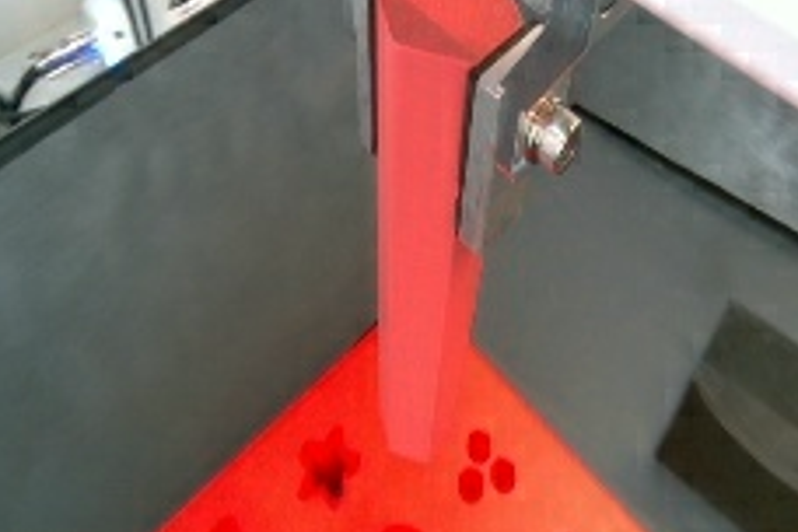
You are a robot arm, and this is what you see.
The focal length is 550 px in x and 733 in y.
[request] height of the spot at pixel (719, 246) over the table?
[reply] Its height is 0.000 m.
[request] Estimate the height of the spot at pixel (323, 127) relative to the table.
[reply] It's 0.096 m up.
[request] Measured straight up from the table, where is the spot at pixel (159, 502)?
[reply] Its height is 0.025 m.
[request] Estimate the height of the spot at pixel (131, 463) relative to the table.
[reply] It's 0.045 m up.
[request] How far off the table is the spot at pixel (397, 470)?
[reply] Its height is 0.049 m.
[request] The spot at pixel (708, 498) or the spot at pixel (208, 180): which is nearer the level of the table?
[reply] The spot at pixel (708, 498) is lower.
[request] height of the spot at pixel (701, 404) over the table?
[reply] Its height is 0.065 m.
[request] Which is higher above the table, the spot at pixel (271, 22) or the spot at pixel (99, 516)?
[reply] It's the spot at pixel (271, 22).
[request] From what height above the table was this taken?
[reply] The camera is at 0.358 m.
